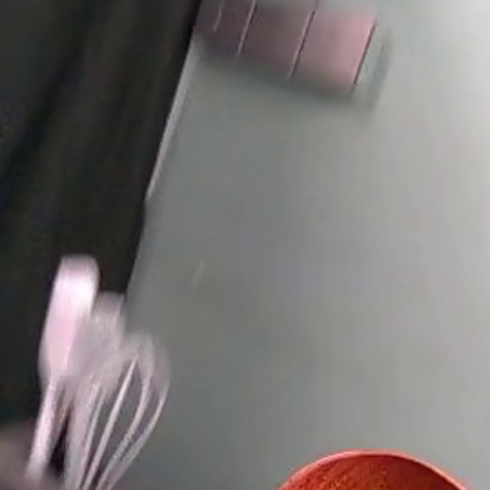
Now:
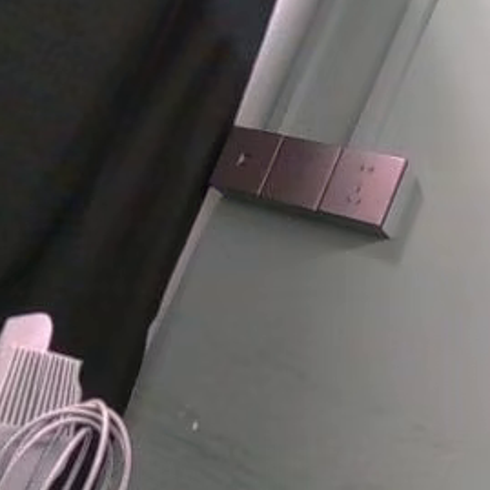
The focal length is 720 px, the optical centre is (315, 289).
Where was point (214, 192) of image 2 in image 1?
[194, 54]
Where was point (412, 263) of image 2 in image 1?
[381, 126]
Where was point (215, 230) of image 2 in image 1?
[199, 91]
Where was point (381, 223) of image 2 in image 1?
[352, 90]
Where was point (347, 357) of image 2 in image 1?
[325, 213]
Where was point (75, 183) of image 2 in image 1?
[63, 59]
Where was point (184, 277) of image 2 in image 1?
[174, 138]
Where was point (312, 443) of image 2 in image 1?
[298, 288]
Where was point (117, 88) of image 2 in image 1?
out of view
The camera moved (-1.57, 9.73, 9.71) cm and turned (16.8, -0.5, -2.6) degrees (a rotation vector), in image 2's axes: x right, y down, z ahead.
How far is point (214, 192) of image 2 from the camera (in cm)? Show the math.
Match in image 1: (194, 54)
Lens distortion: small
Corrected for the turn = (194, 54) rotated by (-16.8, 0.5, 2.6) degrees = (212, 268)
Shift in y = 268 - 192 = 76 px
Pixels from centre = 268 - 289 = -21 px
Depth = (focal length * move down - pixels from centre * move ahead) / shift = (720 * 9.73 - (-21) * 9.71) / 76 = (7005.6 - (-203.91)) / 76 = 7209.51 / 76 = 94.9 cm
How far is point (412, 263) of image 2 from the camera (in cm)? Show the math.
Match in image 1: (381, 126)
Lens distortion: small
Corrected for the turn = (381, 126) rotated by (-16.8, 0.5, 2.6) degrees = (388, 343)
Shift in y = 343 - 263 = 80 px
Pixels from centre = 343 - 289 = 54 px
Depth = (focal length * move down - pixels from centre * move ahead) / shift = (720 * 9.73 - 54 * 9.71) / 80 = (7005.6 - 524.34) / 80 = 6481.26 / 80 = 81.0 cm
